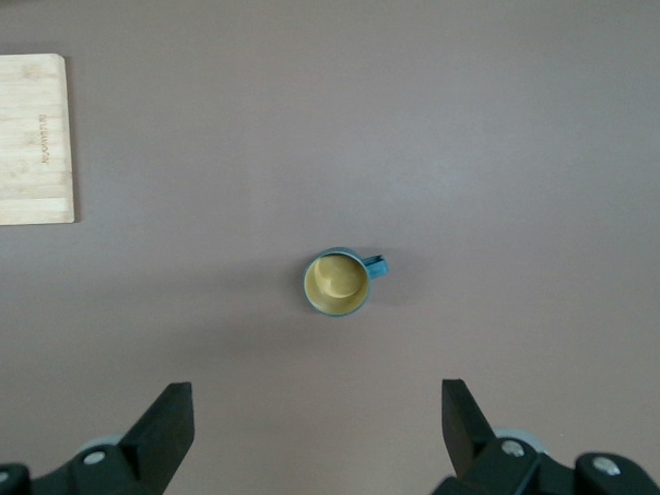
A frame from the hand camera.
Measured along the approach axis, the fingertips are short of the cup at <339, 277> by 16.8 inches.
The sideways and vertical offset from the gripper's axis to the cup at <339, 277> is 0.2 inches right and 1.9 inches down.
